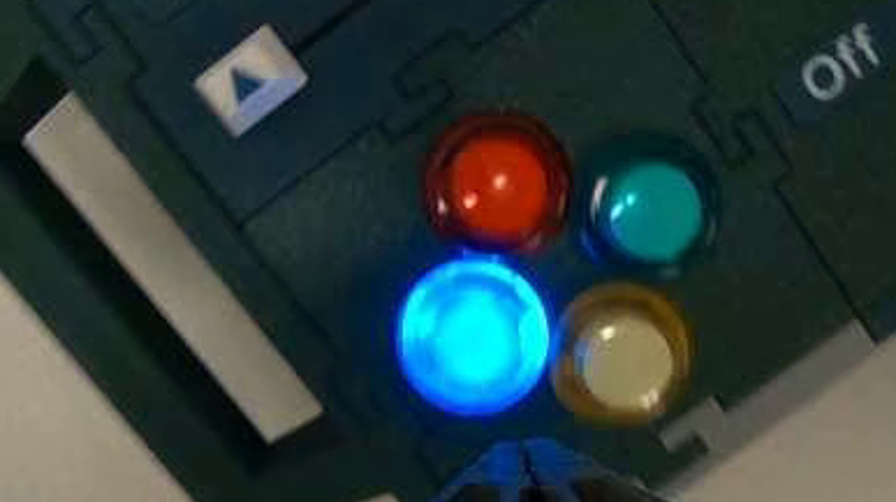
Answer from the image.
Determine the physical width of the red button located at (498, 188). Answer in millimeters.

31

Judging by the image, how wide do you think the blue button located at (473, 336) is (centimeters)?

3.4

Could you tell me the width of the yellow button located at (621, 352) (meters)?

0.029

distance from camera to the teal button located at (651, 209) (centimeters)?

21.1

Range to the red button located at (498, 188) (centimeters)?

20.7

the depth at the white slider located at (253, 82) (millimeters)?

195

